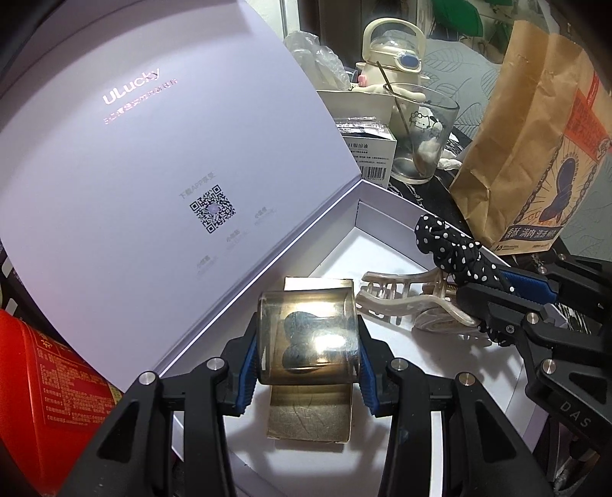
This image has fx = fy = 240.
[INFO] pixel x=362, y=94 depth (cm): 17
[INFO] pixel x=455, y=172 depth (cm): 27
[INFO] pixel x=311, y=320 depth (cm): 9
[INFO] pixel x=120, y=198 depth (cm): 8
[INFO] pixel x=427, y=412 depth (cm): 5
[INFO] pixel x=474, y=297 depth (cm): 10
